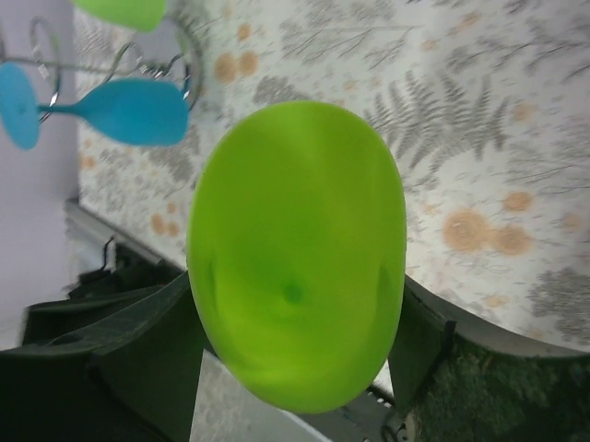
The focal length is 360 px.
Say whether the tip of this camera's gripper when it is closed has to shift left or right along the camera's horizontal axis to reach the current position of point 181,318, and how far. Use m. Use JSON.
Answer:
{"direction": "left", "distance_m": 0.032}

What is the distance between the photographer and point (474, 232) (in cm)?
36.6

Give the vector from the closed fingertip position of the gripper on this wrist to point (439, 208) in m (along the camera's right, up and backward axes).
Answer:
(0.149, 0.036, -0.230)

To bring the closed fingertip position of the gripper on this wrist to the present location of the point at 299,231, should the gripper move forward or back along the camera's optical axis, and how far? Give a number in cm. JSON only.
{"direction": "back", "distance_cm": 3.1}

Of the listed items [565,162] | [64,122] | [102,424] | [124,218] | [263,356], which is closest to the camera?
[102,424]

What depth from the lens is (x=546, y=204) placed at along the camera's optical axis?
1.074 ft

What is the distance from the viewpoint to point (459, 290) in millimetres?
388

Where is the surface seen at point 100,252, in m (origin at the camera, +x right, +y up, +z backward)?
(-0.429, -0.060, -0.778)

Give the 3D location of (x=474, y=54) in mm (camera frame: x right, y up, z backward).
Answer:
(163, 158, -330)

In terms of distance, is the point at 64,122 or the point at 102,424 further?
the point at 64,122

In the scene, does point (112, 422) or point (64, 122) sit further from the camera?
point (64, 122)

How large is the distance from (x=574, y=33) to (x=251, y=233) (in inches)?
13.19

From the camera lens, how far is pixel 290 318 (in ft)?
0.379

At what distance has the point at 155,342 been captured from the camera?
83mm

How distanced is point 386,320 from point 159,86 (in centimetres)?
40.9

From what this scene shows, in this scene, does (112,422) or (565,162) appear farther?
(565,162)

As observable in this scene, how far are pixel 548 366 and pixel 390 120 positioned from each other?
1.216 feet

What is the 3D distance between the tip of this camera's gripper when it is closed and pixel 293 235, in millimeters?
35

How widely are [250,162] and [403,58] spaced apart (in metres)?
0.313

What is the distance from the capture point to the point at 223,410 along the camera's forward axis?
2.182ft

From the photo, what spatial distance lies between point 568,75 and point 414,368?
0.325m

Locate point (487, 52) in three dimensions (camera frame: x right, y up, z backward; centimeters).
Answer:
(17.2, 15.7, -32.5)

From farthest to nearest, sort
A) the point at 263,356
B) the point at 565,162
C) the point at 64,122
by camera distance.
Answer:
1. the point at 64,122
2. the point at 565,162
3. the point at 263,356

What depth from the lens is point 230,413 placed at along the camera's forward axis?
25.86 inches

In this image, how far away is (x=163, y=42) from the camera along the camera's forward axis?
20.44 inches

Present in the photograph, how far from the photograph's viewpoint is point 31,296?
0.837m

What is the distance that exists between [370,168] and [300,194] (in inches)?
0.93
